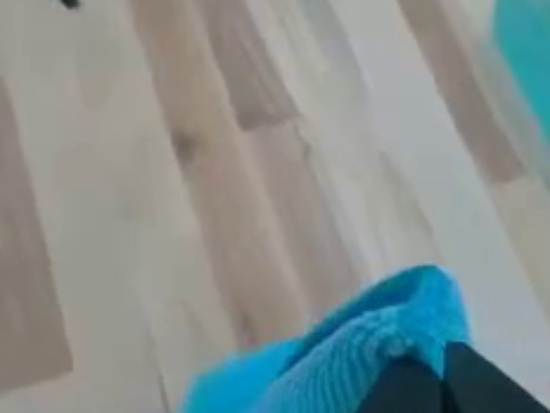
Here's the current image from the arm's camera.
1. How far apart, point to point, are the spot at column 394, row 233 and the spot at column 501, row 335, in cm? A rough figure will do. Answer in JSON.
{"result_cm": 9}
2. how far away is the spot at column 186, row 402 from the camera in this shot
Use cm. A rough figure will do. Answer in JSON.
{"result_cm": 42}
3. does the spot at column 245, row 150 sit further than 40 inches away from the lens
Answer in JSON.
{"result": false}
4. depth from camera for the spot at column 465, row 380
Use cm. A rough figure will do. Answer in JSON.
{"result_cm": 9}
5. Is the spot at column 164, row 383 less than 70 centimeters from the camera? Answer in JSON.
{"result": true}
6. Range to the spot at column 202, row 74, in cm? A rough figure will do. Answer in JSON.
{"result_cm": 51}
